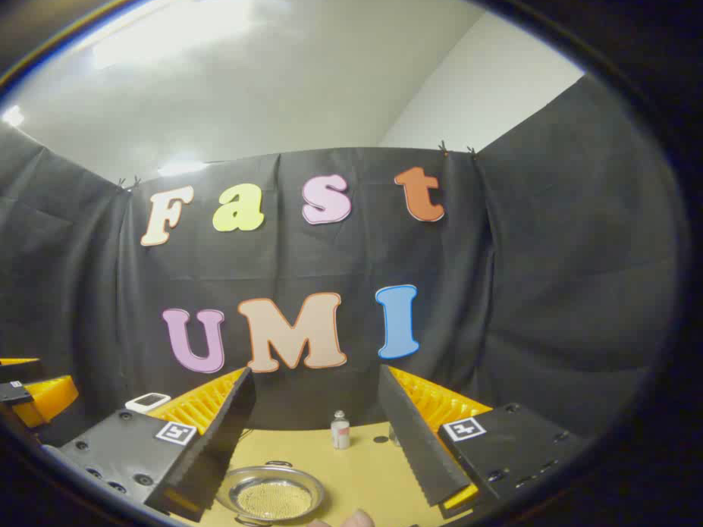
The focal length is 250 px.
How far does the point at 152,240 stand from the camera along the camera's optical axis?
814 millimetres

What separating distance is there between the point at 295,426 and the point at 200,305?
25.55 inches

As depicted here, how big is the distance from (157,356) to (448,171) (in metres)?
1.578

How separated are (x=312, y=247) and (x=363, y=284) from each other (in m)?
0.243

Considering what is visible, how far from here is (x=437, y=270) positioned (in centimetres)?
92.6

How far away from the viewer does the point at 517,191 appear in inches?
32.22

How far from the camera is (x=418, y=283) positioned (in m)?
0.904

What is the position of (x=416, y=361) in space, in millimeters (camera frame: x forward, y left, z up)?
(827, -256, -410)

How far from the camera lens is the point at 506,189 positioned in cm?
87.6

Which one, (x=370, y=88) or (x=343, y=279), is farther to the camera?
(x=370, y=88)

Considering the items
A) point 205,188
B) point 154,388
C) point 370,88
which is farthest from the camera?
point 370,88

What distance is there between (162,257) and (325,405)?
94.5 cm

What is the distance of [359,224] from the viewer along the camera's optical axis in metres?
0.936

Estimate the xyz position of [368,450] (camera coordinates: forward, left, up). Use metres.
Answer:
(0.585, -0.091, -0.701)

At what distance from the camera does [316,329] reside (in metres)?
0.821

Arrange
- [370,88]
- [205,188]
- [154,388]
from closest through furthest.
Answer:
[154,388] → [205,188] → [370,88]

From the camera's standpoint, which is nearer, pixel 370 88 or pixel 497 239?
pixel 497 239

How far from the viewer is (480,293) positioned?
90.5 centimetres

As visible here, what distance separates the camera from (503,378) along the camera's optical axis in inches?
28.75

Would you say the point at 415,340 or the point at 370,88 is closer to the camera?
the point at 415,340

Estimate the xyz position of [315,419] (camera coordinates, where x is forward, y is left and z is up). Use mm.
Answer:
(735, 113, -669)

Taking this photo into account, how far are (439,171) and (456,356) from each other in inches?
36.91

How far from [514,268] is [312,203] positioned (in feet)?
2.853
